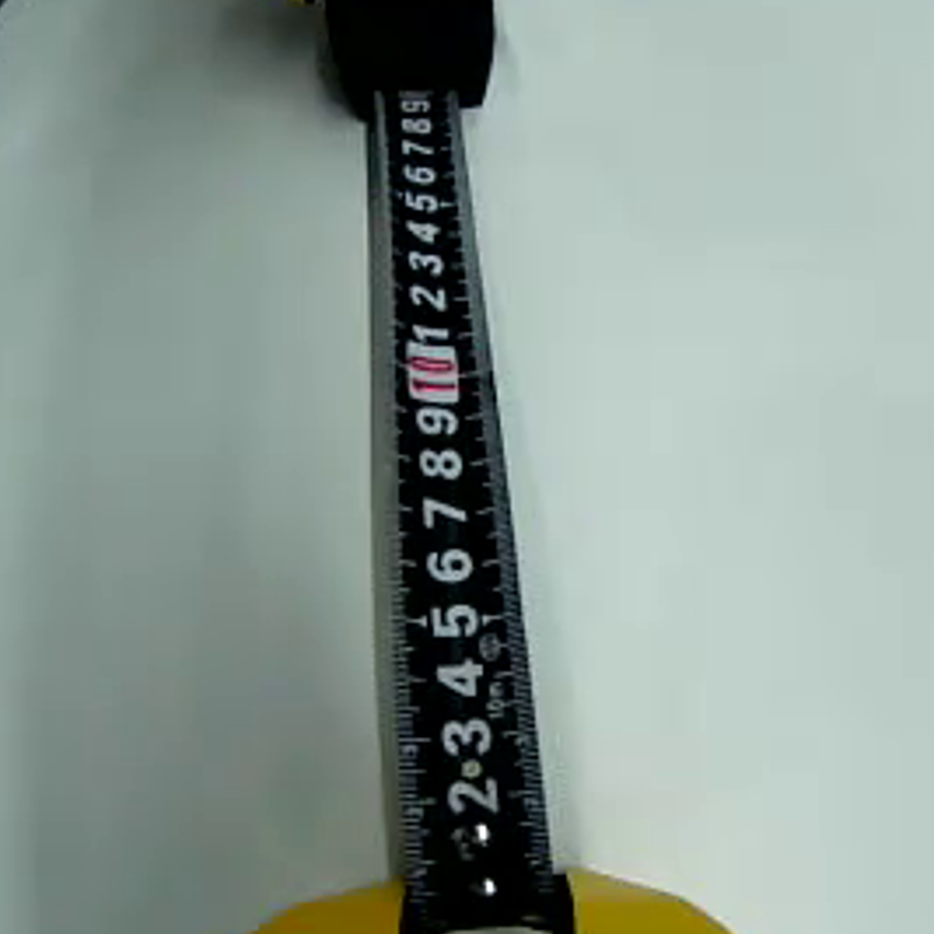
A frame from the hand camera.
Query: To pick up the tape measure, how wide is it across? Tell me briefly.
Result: 2.3 cm or so.
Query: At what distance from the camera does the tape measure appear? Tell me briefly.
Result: About 11.9 cm from the camera.
